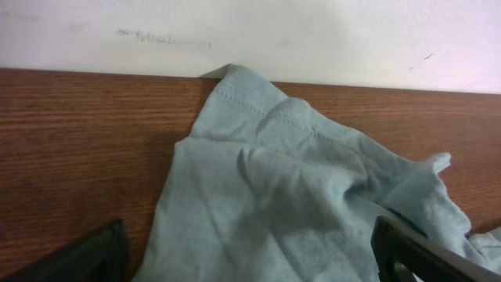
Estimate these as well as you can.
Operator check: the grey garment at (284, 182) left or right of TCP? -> Right
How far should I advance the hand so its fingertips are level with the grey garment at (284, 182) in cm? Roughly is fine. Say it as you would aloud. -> Four centimetres
